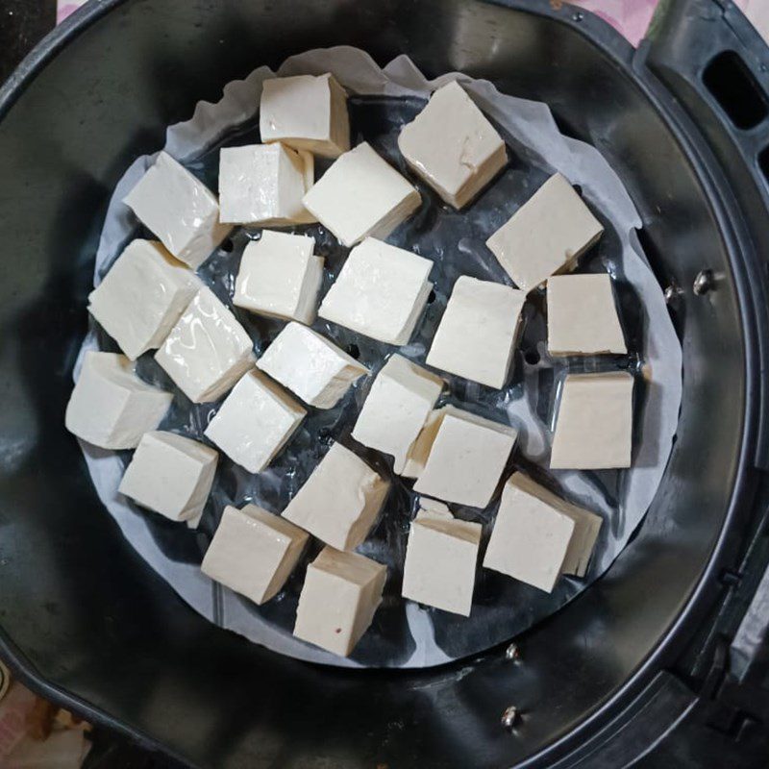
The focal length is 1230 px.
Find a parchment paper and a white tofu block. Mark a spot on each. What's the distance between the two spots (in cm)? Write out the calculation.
Parchment paper: at (512, 403), depth ≈ 38.0 cm
White tofu block: at (453, 146), depth ≈ 36.9 cm
Offset across the image ≈ 7.9 cm
Depth offset = 38.0 − 36.9 = 1.1 cm
Total distance = √(offset across the image² + depth offset²) = √(7.9² + 1.1²) = 8.0 cm
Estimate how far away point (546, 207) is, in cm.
36.5
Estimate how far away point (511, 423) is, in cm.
37.9
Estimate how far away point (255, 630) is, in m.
0.40
